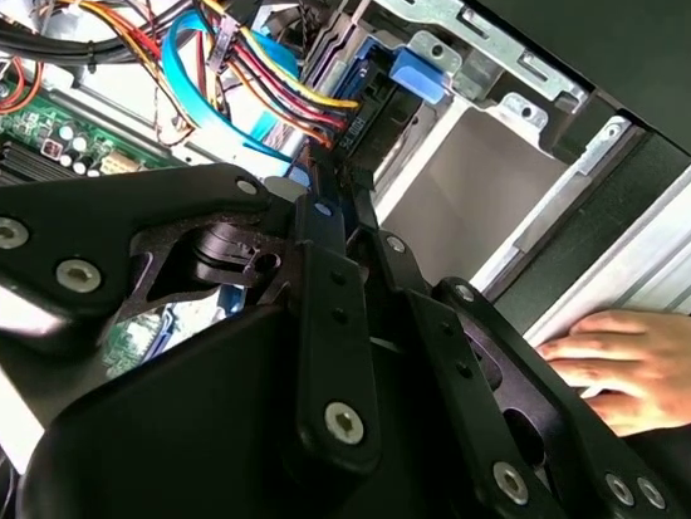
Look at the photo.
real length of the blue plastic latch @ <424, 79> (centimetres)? 1.8
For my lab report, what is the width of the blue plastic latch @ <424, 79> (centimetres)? 1.0
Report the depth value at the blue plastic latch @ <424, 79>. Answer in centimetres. 14.9
